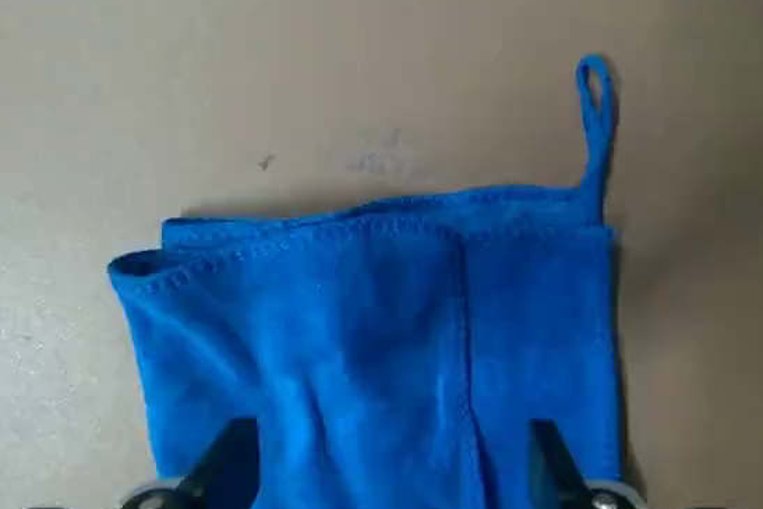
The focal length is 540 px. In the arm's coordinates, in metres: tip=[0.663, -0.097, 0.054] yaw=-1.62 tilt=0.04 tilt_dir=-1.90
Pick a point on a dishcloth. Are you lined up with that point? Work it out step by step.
Dishcloth: pixel (382, 378)
Spot straight below the gripper: (398, 385)
Offset right in the picture ≈ -0.005 m
Offset up in the picture ≈ 0.003 m
Picture right, in the arm's axes = (cos(yaw), sin(yaw)) = (cos(-1.62), sin(-1.62)) = (-0.049, -0.999)
Picture up, in the arm's axes = (-sin(yaw), cos(yaw)) = (0.999, -0.049)
Move = offset right · picture right + offset up · picture up = -0.005 · (-0.049, -0.999) + 0.003 · (0.999, -0.049) = (0.003, 0.005) m
Goal = tip + move = (0.663, -0.097) + (0.003, 0.005) = (0.666, -0.092) m
Distance to move = √(0.003² + 0.005²) = 0.006 m
Lined up (within 0.02 m)? 0.006 < 0.02, so yes
